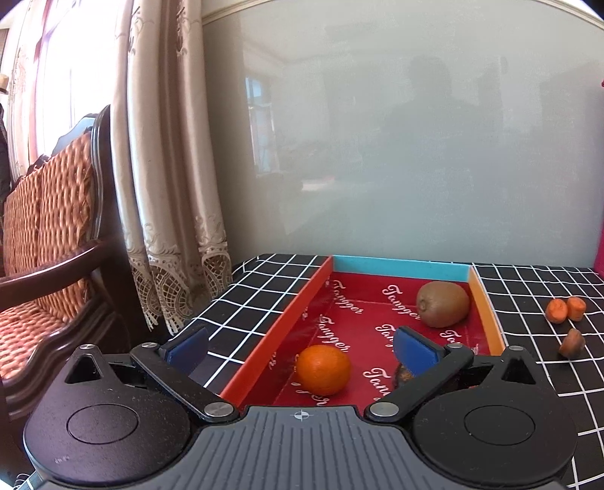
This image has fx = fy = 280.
(1) In image coordinates where x increases rightward, what sign, positive or negative, does the horizontal displacement from the orange located at (321, 366) to the kiwi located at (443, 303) have?
Solution: positive
(2) After rotating this photo by 180 degrees, is the orange located at (321, 366) to the right or left of the kiwi?
Solution: right
